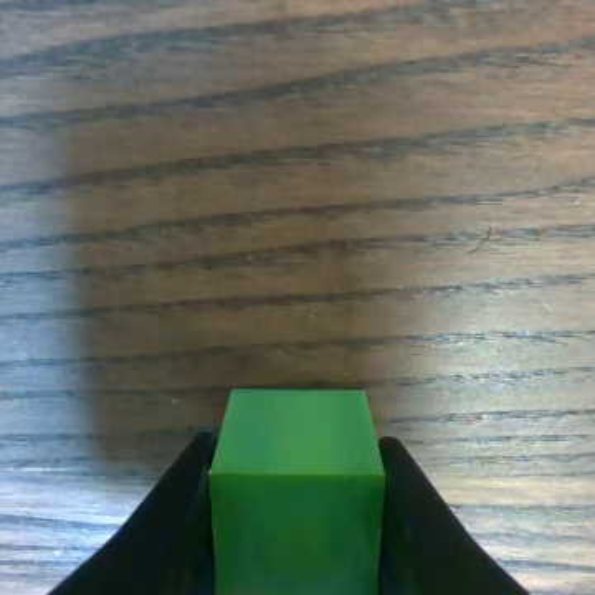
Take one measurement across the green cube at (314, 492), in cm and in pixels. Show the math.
Real size: about 2.5 cm
Edges: (212, 492), (382, 492)
Apparent size = 382 - 212 = 170 px
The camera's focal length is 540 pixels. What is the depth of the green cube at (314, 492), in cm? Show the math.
Depth = focal length * real size / apparent size = 540 * 2.5 / 170 = 7.9 cm
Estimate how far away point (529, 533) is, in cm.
11.6
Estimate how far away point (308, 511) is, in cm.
7.8
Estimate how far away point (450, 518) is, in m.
0.066
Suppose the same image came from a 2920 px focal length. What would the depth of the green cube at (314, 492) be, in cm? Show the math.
Depth = focal length * real size / apparent size = 2920 * 2.5 / 170 = 42.9 cm
